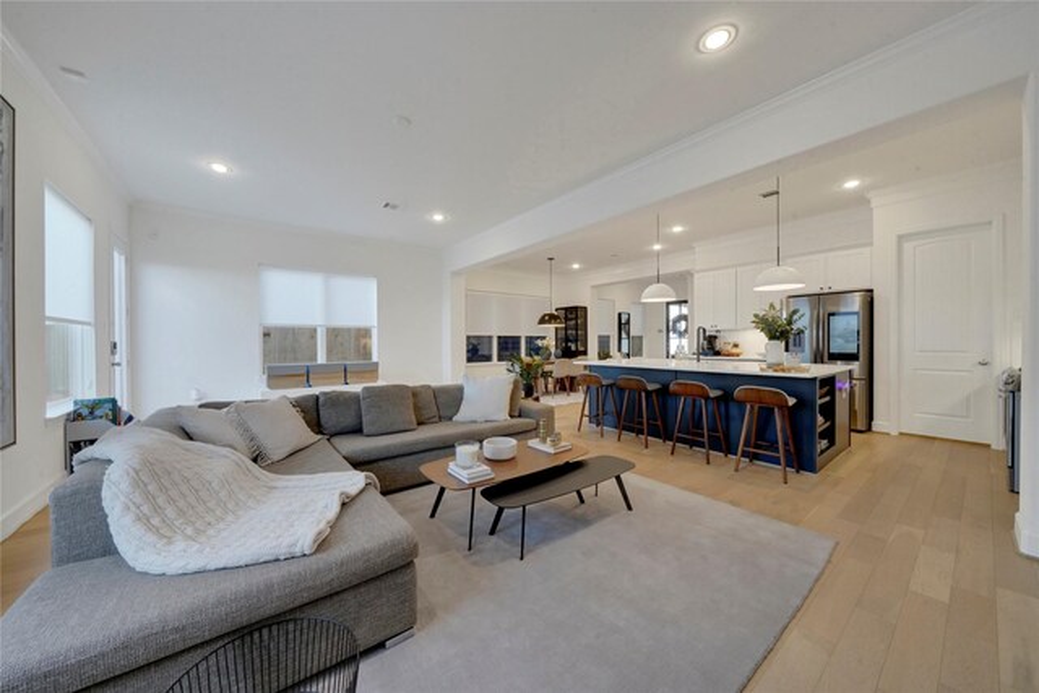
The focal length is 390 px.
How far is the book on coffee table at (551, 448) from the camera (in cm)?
282.5
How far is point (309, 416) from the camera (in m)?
3.396
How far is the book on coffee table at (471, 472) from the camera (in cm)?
231.2
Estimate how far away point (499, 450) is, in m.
2.627
